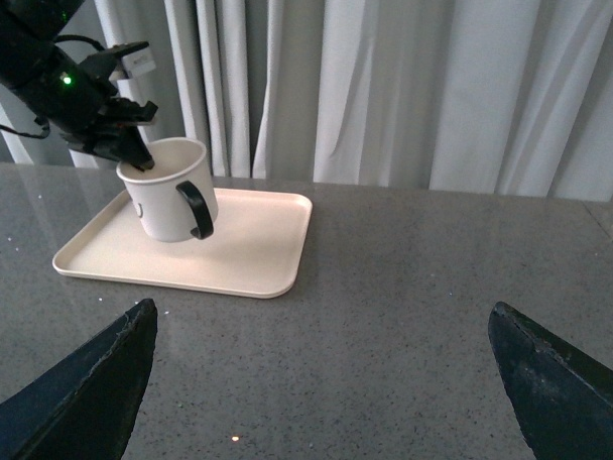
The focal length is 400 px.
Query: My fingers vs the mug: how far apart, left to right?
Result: left 13.0 centimeters
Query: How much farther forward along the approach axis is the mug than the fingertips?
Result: 29.6 centimeters
